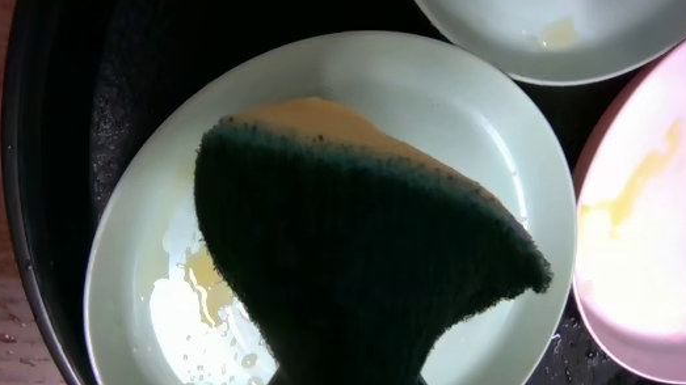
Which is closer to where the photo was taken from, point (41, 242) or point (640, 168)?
point (41, 242)
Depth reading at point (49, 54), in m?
0.114 metres
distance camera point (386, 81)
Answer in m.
0.145 metres
